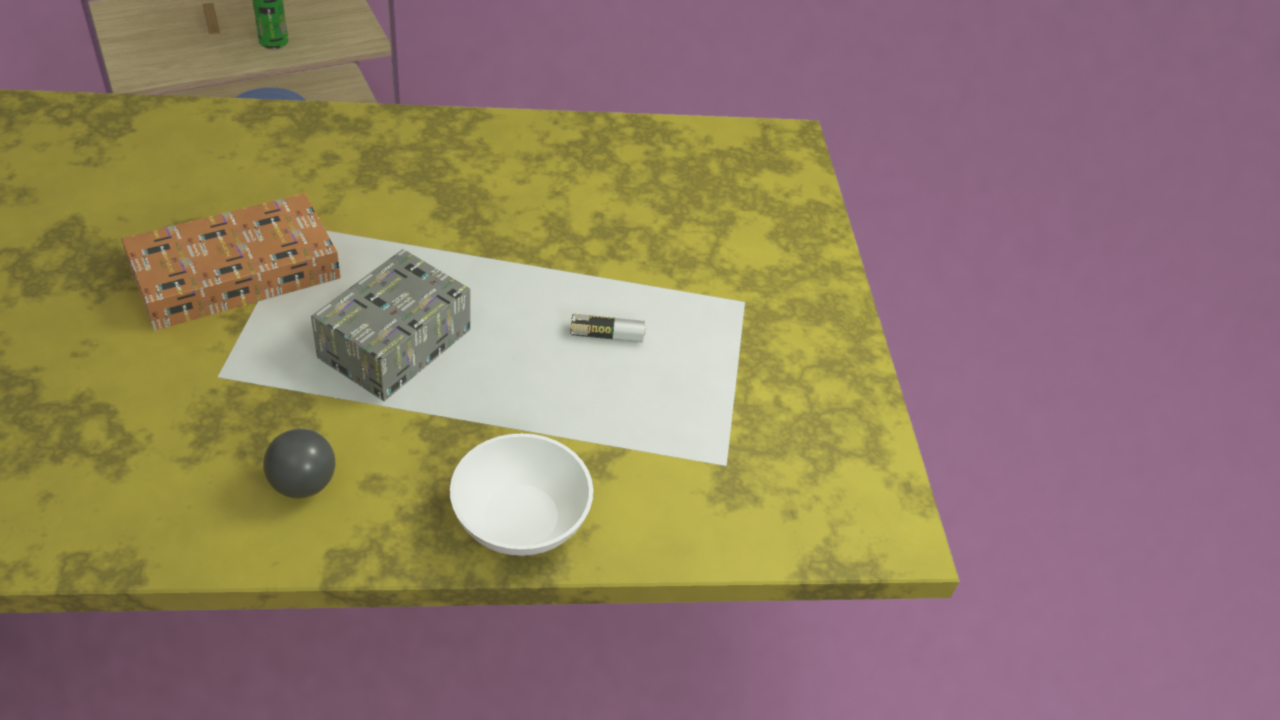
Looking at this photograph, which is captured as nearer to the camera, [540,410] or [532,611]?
[540,410]

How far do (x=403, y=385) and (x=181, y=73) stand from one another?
1.29 meters

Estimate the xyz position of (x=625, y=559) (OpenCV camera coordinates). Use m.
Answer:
(-0.012, 0.163, 0.941)

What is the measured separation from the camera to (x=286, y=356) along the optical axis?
3.453 feet

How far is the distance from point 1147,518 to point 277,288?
1453 millimetres

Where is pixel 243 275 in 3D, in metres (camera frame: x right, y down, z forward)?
(-0.366, -0.078, 1.065)

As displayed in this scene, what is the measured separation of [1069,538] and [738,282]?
0.96 metres

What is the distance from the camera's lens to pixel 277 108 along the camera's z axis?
4.271ft

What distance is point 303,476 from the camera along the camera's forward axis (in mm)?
914

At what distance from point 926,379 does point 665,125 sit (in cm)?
90.2

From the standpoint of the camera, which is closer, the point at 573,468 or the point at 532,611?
the point at 573,468

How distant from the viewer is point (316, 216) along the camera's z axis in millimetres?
1130

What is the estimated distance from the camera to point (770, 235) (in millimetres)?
1237

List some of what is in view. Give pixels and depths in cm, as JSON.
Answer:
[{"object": "box", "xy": [392, 323], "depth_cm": 101.7}, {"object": "bowl", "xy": [521, 493], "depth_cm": 97.1}]

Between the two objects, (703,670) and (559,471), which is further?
(703,670)

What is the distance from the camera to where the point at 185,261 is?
1070 millimetres

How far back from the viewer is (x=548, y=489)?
0.97 meters

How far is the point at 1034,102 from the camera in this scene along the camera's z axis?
106.33 inches
